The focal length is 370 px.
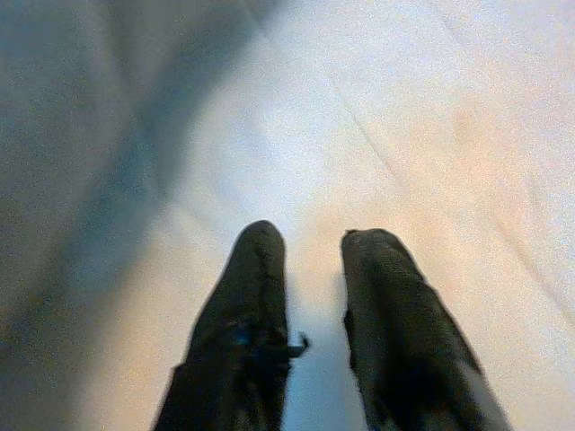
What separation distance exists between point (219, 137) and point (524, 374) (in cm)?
16.7

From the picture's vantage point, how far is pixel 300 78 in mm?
219

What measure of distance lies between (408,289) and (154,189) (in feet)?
0.48

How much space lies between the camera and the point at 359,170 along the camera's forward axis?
0.576 feet

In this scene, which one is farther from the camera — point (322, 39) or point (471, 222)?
point (322, 39)

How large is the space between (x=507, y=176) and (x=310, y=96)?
10.9 cm

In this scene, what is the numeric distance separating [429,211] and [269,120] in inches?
3.81

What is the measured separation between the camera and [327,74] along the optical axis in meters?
0.22

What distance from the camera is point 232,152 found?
7.52 inches

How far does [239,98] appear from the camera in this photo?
0.702ft

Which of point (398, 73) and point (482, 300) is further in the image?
point (398, 73)

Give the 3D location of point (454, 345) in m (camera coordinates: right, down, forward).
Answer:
(0.028, 0.022, 0.061)

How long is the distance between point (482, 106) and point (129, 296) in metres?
0.20

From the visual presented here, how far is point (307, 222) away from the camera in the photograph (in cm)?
16.1

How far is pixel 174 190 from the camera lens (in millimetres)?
181

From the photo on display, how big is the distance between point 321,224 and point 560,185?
4.19 inches

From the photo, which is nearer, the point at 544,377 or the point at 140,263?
the point at 544,377

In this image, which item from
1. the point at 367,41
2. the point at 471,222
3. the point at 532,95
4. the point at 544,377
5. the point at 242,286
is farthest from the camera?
the point at 367,41

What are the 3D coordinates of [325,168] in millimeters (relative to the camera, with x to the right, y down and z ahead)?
(19, -22, 178)

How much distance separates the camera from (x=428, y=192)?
0.17 m

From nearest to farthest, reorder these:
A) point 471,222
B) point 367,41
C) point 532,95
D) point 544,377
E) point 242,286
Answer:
point 242,286, point 544,377, point 471,222, point 532,95, point 367,41

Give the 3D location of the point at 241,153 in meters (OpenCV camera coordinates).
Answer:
(-0.023, -0.031, 0.189)

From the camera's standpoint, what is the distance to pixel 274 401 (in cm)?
7.1
